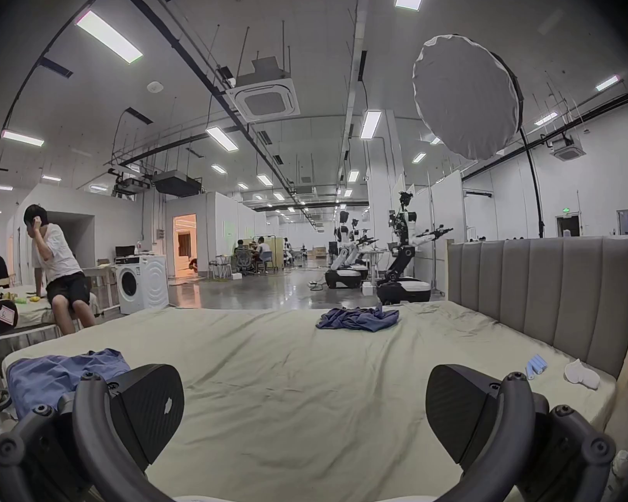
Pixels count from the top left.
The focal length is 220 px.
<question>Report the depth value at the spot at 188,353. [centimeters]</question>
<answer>About 62.1 centimeters</answer>
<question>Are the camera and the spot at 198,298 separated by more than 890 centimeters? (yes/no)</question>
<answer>No</answer>
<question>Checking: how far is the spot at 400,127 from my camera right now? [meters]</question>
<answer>About 6.803 meters</answer>
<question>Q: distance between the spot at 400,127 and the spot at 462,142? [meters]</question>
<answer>About 7.093 meters</answer>
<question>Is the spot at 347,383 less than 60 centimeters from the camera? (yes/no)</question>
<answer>Yes</answer>
